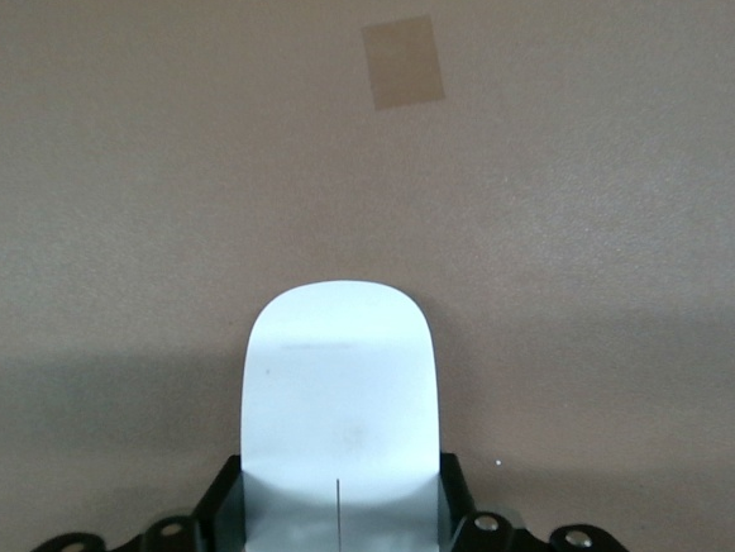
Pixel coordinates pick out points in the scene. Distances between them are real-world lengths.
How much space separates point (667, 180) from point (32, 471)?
232mm

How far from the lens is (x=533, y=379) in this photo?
15.7 centimetres

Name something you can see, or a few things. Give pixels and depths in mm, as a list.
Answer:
- mouse (339, 426): 142 mm

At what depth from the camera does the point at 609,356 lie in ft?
0.515

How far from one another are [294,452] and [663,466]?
0.387 feet

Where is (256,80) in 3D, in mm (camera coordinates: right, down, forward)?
(-38, -66, 169)

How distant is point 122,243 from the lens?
166 millimetres

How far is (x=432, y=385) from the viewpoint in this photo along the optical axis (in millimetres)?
146

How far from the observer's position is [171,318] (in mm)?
164

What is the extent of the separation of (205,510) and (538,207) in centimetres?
13.4

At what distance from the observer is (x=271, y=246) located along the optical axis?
16.4 cm

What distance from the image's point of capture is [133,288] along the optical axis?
16.5cm

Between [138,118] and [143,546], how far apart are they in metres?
0.133

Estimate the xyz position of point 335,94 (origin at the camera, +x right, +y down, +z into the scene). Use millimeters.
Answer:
(-11, -61, 167)

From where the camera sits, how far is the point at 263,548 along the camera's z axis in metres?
0.140
